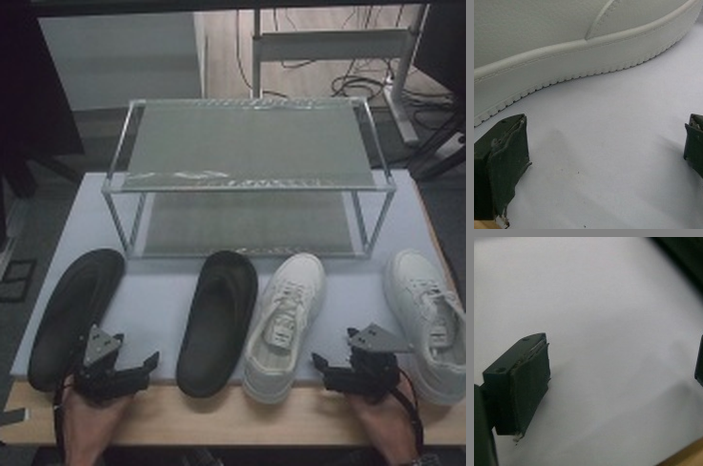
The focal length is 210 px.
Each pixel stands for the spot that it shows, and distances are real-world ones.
distance pixel (654, 383) to pixel (582, 353)	4cm
depth at pixel (599, 381)	11cm
camera-to-pixel (654, 383) distance	11cm
3D distance between pixel (599, 381) and pixel (524, 450)	5cm
pixel (524, 450) depth value	9cm
pixel (649, 331) distance from viewpoint	13cm
pixel (565, 366) depth estimate	12cm
